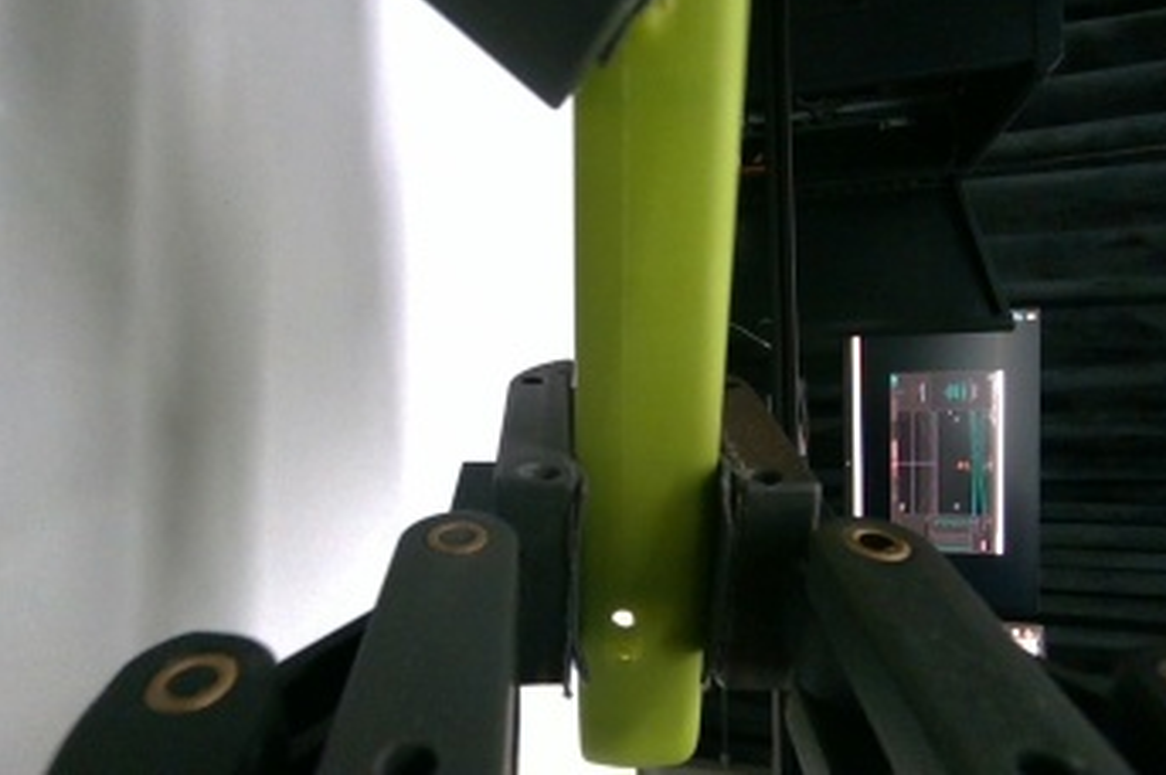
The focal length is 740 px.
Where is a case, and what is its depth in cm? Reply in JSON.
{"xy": [650, 382], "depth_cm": 7.6}
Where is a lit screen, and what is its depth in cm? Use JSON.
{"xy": [946, 460], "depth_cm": 115.1}
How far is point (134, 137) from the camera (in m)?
0.12
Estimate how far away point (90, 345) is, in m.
0.11
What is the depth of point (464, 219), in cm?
24.2
